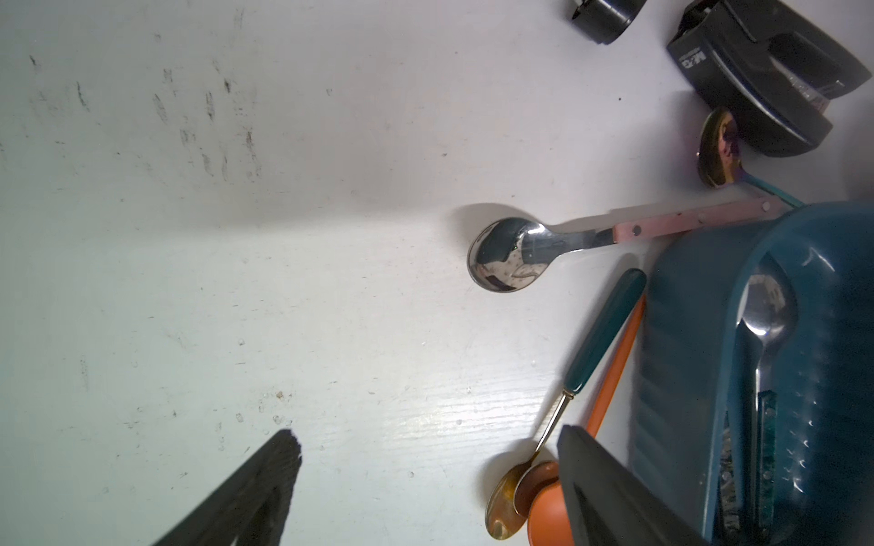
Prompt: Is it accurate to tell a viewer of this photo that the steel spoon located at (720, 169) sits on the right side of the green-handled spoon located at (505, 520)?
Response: Yes

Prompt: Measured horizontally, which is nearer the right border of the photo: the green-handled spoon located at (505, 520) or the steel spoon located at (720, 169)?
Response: The steel spoon

